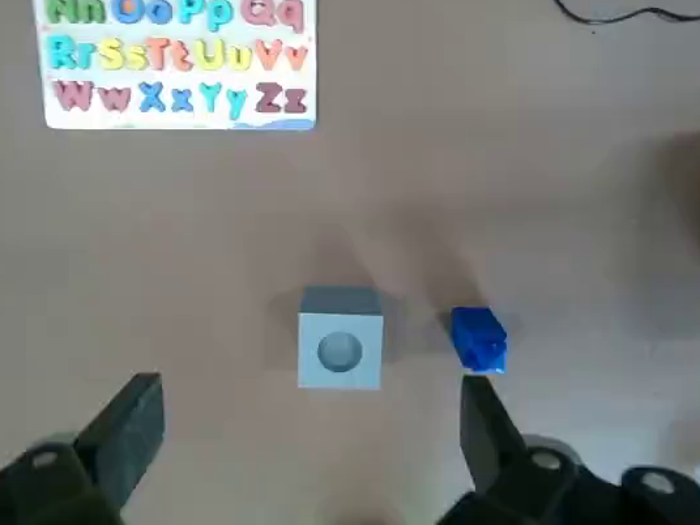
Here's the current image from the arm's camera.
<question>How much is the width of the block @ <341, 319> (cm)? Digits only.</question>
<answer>8.9</answer>
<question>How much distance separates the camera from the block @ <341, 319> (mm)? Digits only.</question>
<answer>543</answer>
